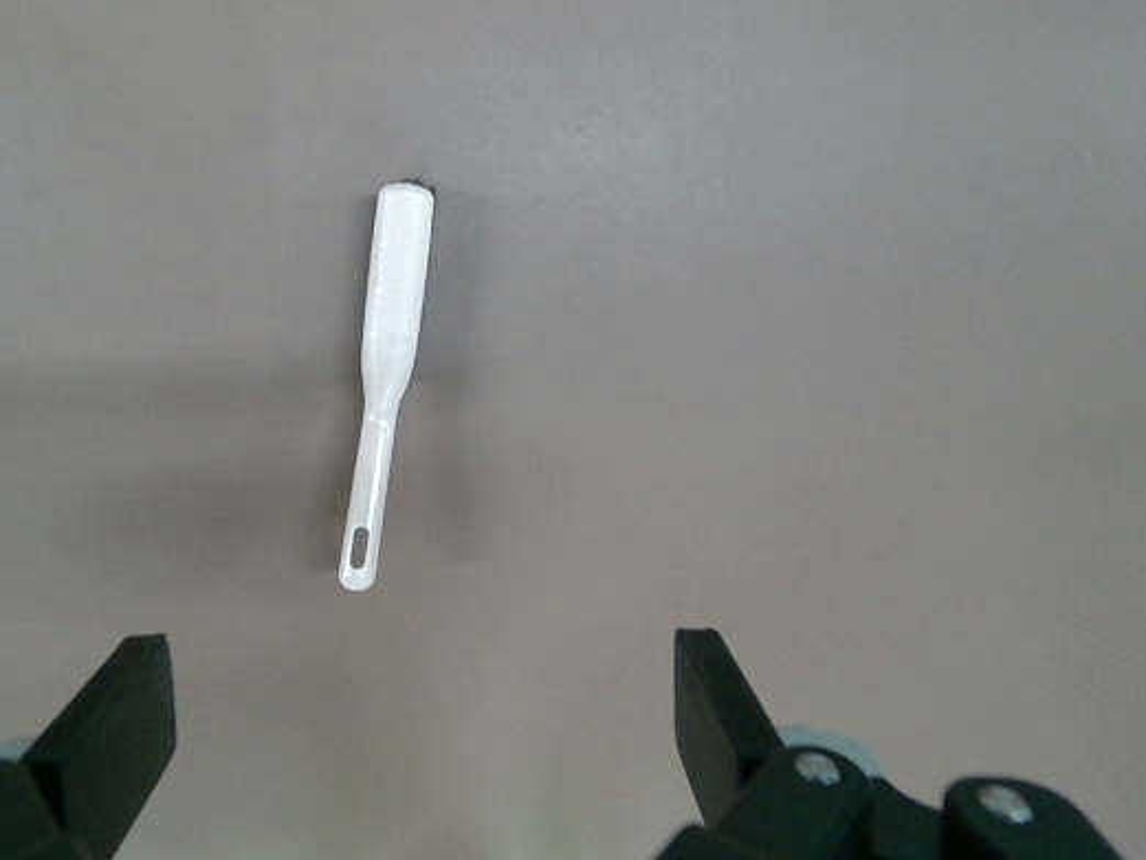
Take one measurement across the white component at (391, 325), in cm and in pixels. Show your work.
Real size ≈ 27.9 cm
Endpoints: (362, 591), (407, 182)
Apparent size = √((407 − 362)² + (591 − 182)²) = 411 px
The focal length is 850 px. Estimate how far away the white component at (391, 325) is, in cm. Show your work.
Depth = focal length × real size ÷ apparent size = 850 × 27.9 ÷ 411 = 57.7 cm
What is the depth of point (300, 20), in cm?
60.3
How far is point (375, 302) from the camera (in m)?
0.589
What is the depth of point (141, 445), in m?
0.641
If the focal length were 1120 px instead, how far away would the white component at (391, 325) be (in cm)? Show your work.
Depth = focal length × real size ÷ apparent size = 1120 × 27.9 ÷ 411 = 76.0 cm
